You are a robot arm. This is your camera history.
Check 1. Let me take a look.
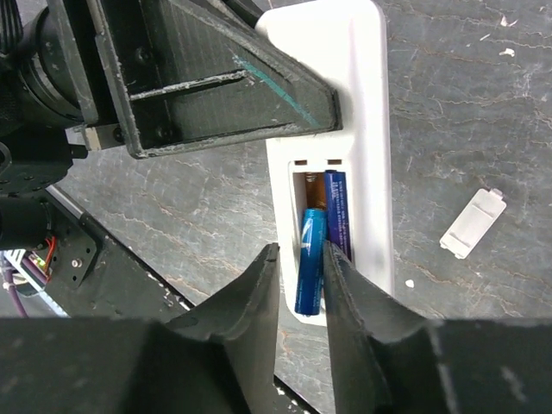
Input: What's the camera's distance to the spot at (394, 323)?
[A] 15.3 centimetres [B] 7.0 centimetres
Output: [B] 7.0 centimetres
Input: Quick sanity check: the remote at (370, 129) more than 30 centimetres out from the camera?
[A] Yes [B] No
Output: [B] No
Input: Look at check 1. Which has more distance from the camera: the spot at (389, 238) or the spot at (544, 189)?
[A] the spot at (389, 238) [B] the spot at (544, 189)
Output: [B] the spot at (544, 189)
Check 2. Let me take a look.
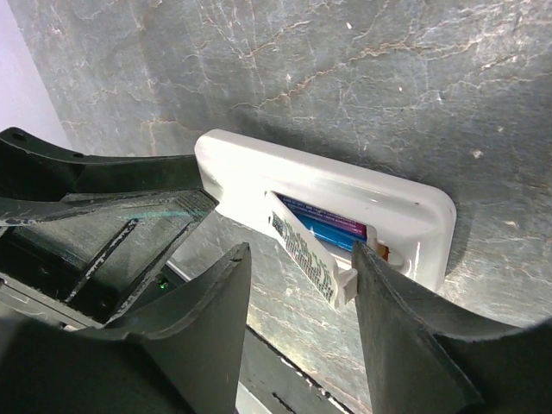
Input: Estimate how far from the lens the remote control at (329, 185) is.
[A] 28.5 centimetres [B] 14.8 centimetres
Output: [B] 14.8 centimetres
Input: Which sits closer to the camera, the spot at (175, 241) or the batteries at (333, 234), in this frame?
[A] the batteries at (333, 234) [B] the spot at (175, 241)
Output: [A] the batteries at (333, 234)
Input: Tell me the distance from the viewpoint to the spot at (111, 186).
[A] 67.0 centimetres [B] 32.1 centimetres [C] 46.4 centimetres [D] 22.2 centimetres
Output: [D] 22.2 centimetres
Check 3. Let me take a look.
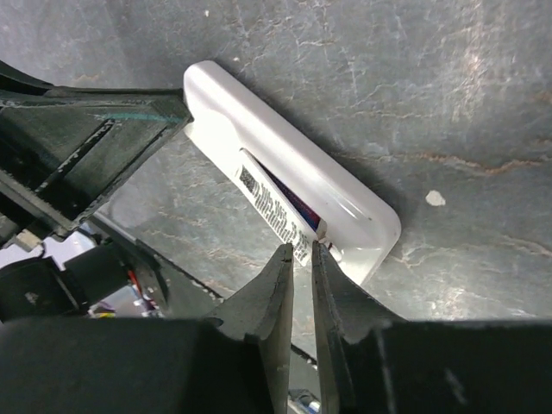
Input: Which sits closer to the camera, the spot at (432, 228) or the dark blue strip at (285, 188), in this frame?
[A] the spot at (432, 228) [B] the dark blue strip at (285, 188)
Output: [A] the spot at (432, 228)
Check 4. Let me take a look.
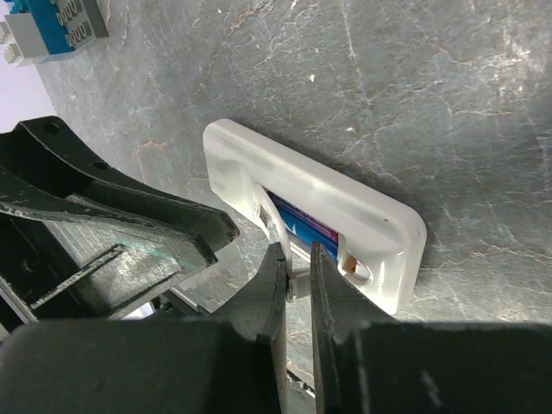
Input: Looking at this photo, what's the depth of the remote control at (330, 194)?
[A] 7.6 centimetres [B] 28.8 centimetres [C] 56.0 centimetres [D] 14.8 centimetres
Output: [D] 14.8 centimetres
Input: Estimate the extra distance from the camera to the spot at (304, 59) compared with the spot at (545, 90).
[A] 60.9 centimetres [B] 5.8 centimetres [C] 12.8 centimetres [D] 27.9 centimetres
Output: [B] 5.8 centimetres
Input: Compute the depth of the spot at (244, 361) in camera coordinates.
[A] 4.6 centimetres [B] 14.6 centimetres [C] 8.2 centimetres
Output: [A] 4.6 centimetres
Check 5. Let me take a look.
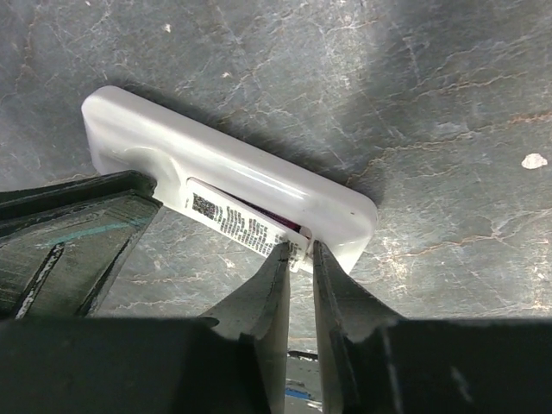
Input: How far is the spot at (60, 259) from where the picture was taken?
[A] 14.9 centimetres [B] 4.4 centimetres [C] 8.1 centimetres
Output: [A] 14.9 centimetres
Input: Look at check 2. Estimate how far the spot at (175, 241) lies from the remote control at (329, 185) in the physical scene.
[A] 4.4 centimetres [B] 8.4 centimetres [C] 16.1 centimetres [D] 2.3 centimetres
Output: [B] 8.4 centimetres
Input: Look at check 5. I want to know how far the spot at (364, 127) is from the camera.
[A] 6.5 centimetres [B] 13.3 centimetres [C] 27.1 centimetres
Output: [B] 13.3 centimetres
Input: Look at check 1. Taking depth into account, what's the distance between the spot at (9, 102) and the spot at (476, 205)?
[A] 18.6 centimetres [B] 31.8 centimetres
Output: [B] 31.8 centimetres
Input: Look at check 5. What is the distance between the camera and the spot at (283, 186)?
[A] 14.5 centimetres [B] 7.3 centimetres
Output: [A] 14.5 centimetres
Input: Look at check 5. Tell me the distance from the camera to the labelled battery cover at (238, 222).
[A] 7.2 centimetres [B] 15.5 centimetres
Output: [B] 15.5 centimetres
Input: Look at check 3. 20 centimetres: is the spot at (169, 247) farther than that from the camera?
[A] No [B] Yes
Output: [B] Yes
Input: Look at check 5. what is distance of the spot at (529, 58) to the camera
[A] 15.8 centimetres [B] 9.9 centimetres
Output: [B] 9.9 centimetres
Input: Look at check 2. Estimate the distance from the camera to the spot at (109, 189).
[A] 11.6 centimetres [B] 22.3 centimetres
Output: [B] 22.3 centimetres
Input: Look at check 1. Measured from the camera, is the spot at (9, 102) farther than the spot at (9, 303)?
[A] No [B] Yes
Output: [A] No
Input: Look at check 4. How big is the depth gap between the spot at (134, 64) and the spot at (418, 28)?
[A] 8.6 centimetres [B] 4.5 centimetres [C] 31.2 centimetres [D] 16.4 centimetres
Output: [D] 16.4 centimetres
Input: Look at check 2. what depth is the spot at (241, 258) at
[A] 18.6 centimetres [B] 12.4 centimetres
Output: [B] 12.4 centimetres
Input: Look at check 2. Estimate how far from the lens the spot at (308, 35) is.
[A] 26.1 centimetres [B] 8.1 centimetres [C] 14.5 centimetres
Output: [C] 14.5 centimetres
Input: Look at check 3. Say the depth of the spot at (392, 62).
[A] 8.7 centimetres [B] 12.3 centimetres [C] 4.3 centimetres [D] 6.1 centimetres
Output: [B] 12.3 centimetres
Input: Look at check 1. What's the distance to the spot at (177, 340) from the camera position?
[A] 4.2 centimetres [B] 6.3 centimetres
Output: [A] 4.2 centimetres
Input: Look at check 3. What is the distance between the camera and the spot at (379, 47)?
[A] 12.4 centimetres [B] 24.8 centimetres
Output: [A] 12.4 centimetres
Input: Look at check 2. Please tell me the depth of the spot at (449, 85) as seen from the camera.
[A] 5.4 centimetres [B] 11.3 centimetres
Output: [B] 11.3 centimetres
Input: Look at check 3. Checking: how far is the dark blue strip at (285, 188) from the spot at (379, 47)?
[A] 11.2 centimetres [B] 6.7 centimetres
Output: [B] 6.7 centimetres
